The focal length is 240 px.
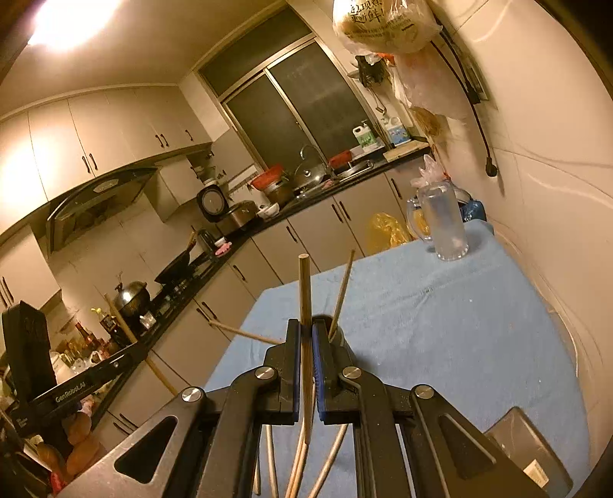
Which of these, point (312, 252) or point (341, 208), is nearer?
point (341, 208)

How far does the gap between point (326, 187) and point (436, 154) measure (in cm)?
76.1

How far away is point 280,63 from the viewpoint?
5.004 feet

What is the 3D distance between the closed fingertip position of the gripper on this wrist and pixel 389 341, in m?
0.288

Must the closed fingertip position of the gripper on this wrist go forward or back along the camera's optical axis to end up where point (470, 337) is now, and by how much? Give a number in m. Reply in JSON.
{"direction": "forward", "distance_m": 0.140}

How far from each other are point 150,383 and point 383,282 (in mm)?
1060

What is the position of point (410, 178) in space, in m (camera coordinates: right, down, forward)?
(0.663, -0.527, 1.258)

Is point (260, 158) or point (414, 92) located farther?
point (260, 158)

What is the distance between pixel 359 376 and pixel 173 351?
119.2 cm

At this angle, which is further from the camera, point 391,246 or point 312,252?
point 312,252

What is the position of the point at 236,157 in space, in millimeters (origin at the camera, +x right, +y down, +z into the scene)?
(-624, -1028, 2028)

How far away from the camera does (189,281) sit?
1376 millimetres

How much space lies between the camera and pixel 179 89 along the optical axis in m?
1.709

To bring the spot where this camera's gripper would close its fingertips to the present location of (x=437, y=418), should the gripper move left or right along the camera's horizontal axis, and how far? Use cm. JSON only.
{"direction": "right", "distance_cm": 4.1}

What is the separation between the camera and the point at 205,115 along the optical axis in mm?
1852

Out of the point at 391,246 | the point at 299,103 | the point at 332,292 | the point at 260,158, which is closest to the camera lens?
the point at 332,292

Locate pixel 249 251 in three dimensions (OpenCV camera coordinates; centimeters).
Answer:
(-39.7, -9.7, 175.1)

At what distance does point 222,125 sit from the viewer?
1890 mm

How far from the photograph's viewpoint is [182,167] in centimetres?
167.9

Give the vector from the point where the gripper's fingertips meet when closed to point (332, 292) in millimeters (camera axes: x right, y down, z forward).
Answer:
(76, 33, 457)

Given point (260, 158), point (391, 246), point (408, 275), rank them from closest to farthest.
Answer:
point (408, 275), point (391, 246), point (260, 158)

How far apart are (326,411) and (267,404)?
2.0 centimetres

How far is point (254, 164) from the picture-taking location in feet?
6.698

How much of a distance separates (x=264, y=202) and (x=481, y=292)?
2.120m

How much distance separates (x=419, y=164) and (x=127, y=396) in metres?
1.933

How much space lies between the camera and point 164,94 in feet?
4.991

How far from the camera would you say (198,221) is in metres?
2.055
